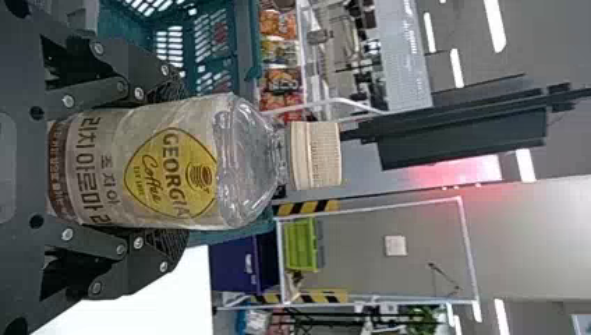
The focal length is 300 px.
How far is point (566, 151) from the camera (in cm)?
270.0
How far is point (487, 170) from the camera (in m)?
1.98
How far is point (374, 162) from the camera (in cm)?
221.1
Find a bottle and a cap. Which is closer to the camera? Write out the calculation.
Bottle: pixel (177, 164), depth ≈ 11.6 cm
Cap: pixel (314, 136), depth ≈ 14.0 cm
Comparison: 11.6 < 14.0
Closer: bottle
